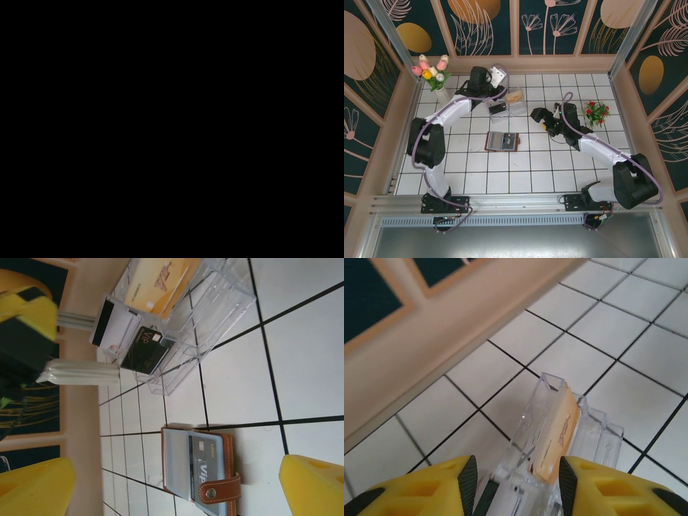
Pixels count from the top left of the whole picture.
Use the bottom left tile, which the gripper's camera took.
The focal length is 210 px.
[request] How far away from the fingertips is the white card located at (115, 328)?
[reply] Around 26.2 cm
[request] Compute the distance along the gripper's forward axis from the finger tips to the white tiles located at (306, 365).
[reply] Around 10.3 cm
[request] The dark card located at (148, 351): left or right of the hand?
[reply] Left
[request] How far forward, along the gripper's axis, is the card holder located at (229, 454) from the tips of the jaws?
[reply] Around 10.8 cm
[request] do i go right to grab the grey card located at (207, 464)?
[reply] Yep
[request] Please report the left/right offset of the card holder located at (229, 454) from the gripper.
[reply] 6.1 cm to the right
